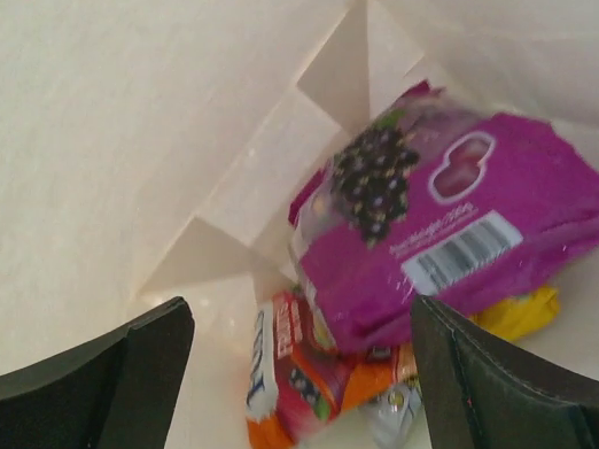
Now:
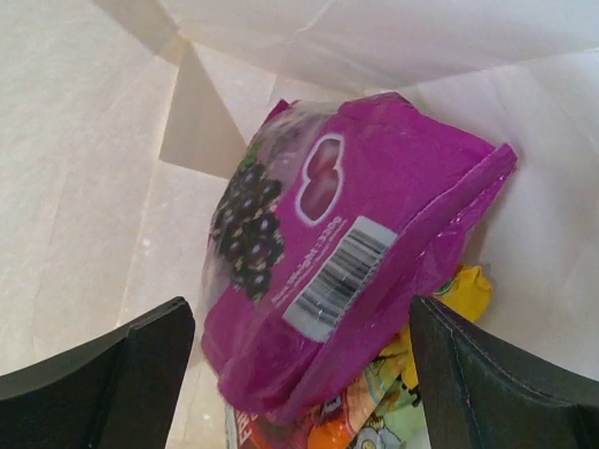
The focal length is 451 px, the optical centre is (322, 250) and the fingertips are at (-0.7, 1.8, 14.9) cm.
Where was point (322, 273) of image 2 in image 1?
[449, 244]
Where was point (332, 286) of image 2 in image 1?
[453, 257]
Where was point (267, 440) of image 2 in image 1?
[309, 361]
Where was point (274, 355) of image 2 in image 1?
[379, 293]
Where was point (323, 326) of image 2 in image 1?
[430, 285]
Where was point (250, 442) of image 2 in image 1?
[290, 357]
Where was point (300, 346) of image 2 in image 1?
[406, 293]
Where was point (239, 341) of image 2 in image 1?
[346, 270]
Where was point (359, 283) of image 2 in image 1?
[476, 263]
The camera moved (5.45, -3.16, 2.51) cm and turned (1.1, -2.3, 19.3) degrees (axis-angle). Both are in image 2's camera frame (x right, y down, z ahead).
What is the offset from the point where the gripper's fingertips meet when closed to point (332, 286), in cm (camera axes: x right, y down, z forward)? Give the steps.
Same point in image 1: (453, 257)
Lens distortion: small
Without the rotation = (453, 257) rotated by (-1.1, 2.3, -19.3) degrees = (469, 218)
Shift in x = 469 − 332 = 137 px
Pixels from centre = 469 − 322 = 147 px
Depth = (focal length × move right − pixels from centre × move ahead) ÷ shift = (451 × 5.45 − 147 × 2.51) ÷ 137 = (2457.95 − 368.97) ÷ 137 = 2088.98 ÷ 137 = 15.2 cm
Right of the camera = (x − centre x) × depth ÷ focal length = (332 − 322) × 15.2 ÷ 451 = 0.3 cm
Down from the camera = (y − centre y) × depth ÷ focal length = (286 − 250) × 15.2 ÷ 451 = 1.2 cm
Offset = (right, down, depth) − fingertips = (0.3, 1.2, 15.2) − (-0.7, 1.8, 14.9) = (1.0, -0.6, 0.3) cm
Between the fingers? maybe
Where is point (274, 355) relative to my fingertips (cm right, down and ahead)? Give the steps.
Same point in image 1: (379, 293)
Lens distortion: small
Without the rotation = (379, 293) rotated by (-1.1, 2.3, -19.3) degrees = (410, 277)
Shift in x = 410 − 274 = 136 px
Pixels from centre = 410 − 322 = 88 px
Depth = (focal length × move right − pixels from centre × move ahead) ÷ shift = (451 × 5.45 − 88 × 2.51) ÷ 136 = (2457.95 − 220.88) ÷ 136 = 2237.07 ÷ 136 = 16.4 cm
Right of the camera = (x − centre x) × depth ÷ focal length = (274 − 322) × 16.4 ÷ 451 = -1.7 cm
Down from the camera = (y − centre y) × depth ÷ focal length = (355 − 250) × 16.4 ÷ 451 = 3.8 cm
Offset = (right, down, depth) − fingertips = (-1.7, 3.8, 16.4) − (-0.7, 1.8, 14.9) = (-1.0, 2.0, 1.5) cm
Between the fingers? no
